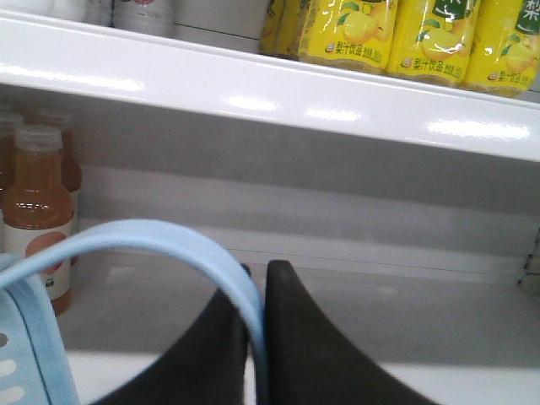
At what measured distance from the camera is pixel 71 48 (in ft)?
0.646

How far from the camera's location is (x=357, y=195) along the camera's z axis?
2.011 feet

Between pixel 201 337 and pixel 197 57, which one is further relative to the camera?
pixel 197 57

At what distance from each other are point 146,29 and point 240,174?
8.67 inches

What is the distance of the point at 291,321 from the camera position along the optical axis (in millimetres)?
83

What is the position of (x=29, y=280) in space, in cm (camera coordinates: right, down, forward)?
(-8.2, 3.5, 14.9)

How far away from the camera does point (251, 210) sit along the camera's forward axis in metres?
0.599

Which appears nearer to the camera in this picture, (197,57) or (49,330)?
(49,330)

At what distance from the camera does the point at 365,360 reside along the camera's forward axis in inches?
2.79

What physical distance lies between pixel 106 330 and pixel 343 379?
0.408m

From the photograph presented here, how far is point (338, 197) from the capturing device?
0.610 m

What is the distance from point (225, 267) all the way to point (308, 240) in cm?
53.4

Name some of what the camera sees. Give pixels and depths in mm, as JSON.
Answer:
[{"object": "basket", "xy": [29, 355], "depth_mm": 170}]

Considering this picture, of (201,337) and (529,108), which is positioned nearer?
(201,337)

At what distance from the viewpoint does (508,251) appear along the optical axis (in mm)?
682

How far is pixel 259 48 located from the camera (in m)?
0.502

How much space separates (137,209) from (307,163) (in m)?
0.246

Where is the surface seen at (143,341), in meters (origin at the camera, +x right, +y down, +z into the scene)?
(-0.116, 0.158, 0.416)
